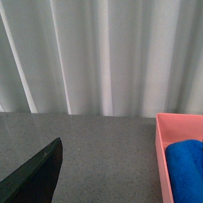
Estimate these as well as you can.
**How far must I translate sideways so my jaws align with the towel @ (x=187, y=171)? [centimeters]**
13.5 cm to the right

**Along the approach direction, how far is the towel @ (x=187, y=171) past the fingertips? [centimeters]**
around 14.5 cm

